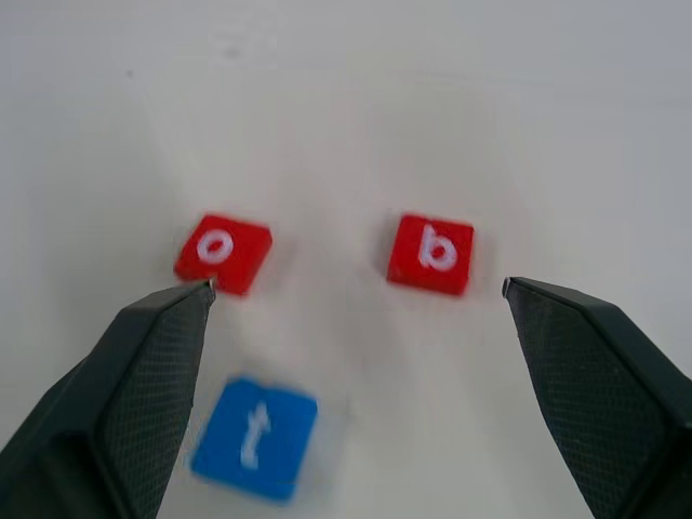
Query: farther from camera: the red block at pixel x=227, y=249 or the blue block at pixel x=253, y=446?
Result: That's the red block.
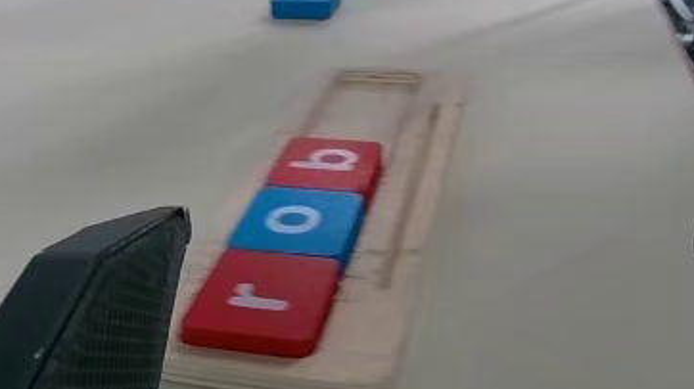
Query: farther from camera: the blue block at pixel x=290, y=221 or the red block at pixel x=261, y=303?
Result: That's the blue block.
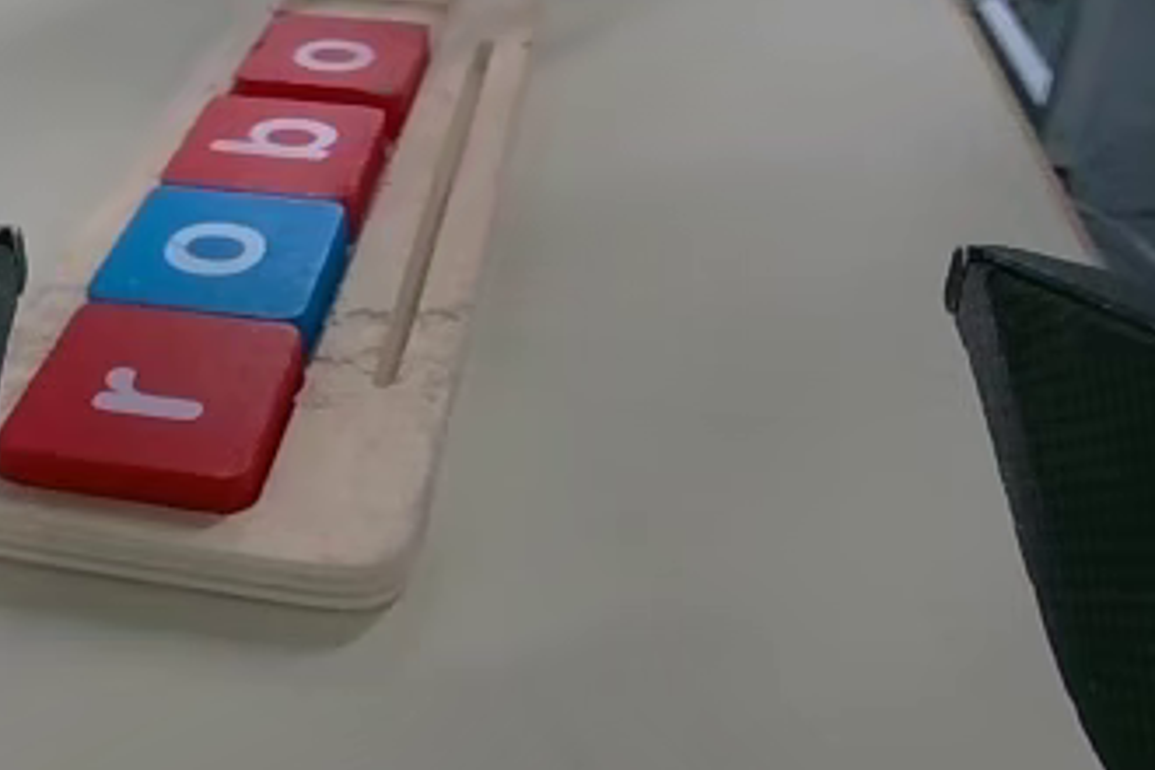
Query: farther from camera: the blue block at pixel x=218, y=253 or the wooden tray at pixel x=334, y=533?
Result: That's the blue block.
